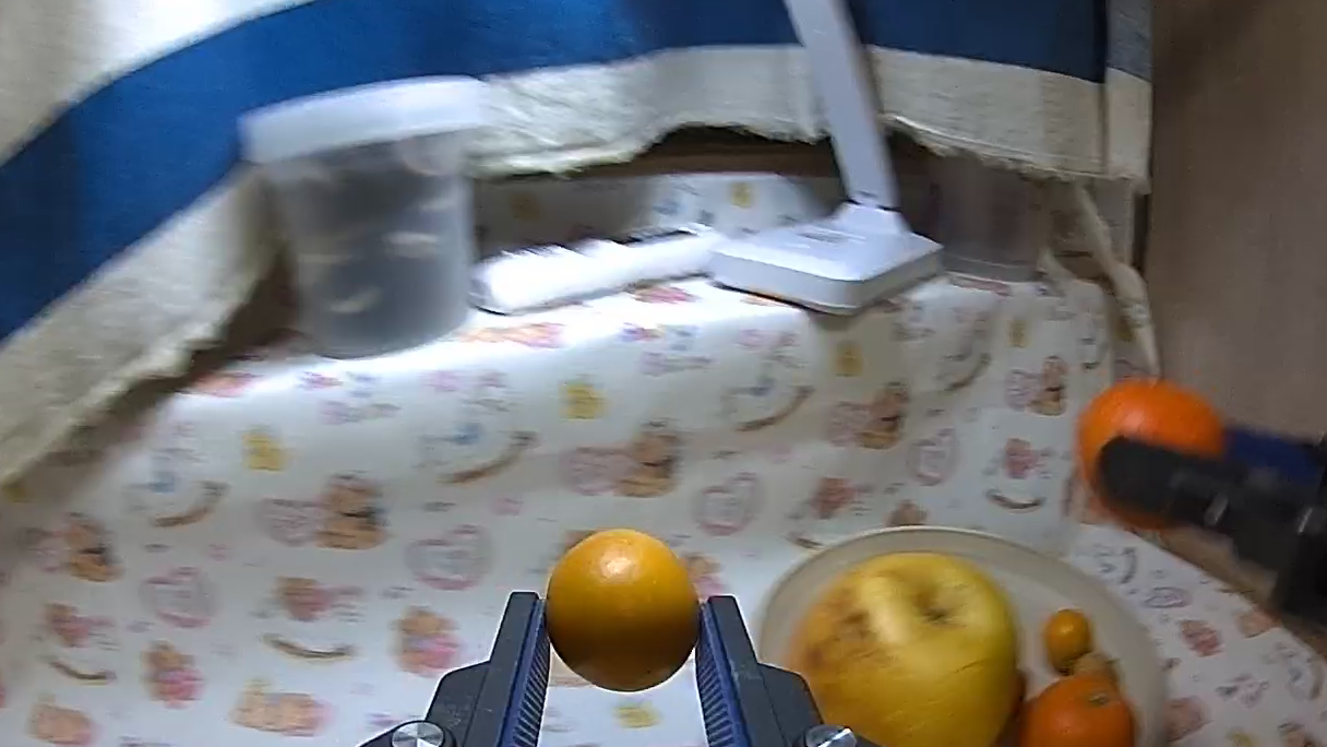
**Question:** I'm wondering whether the small round yellow fruit seen at [620, 600] is less wide than 40 millimeters.
**Answer:** yep

**Question:** distance camera the cream plate
I need it in mm.
**Answer:** approximately 294 millimeters

**Question:** nearer the camera? the small round yellow fruit seen at [620, 600] or the white desk lamp seen at [863, 255]
**Answer:** the small round yellow fruit

**Question:** What depth would a depth sensor at the camera report for the big yellow apple? I need it in mm.
**Answer:** approximately 189 millimeters

